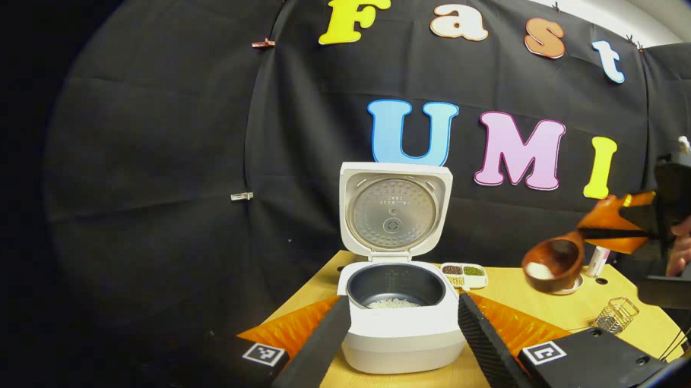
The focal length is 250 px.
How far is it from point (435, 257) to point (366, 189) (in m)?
0.544

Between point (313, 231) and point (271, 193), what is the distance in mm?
252

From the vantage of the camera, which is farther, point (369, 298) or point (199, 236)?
point (199, 236)

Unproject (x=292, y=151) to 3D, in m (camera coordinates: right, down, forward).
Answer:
(-0.220, -0.190, 0.955)

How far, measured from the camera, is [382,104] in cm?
82.5

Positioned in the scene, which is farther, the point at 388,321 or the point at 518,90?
the point at 518,90

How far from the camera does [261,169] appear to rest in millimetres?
980

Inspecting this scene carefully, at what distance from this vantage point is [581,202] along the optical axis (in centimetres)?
62.9

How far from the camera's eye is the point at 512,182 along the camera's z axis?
72.8 cm

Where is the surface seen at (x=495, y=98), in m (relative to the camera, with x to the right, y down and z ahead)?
(0.527, -0.402, 0.695)

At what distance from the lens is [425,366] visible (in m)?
0.309

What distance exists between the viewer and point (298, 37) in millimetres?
857

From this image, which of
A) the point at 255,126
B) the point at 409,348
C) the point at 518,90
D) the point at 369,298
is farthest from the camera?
the point at 255,126

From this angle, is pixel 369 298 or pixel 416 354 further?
pixel 369 298

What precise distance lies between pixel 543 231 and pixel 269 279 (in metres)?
1.218

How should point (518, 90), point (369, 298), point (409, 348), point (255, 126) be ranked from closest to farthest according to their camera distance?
1. point (409, 348)
2. point (369, 298)
3. point (518, 90)
4. point (255, 126)

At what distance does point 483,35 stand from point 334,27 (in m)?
0.622

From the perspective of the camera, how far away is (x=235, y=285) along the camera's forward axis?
912 millimetres

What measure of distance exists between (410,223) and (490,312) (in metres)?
0.436

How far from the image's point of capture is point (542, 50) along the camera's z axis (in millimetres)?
559

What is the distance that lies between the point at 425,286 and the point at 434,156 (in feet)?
1.706

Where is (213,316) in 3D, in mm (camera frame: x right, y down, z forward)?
(-579, 558, 775)

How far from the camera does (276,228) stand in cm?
102.0
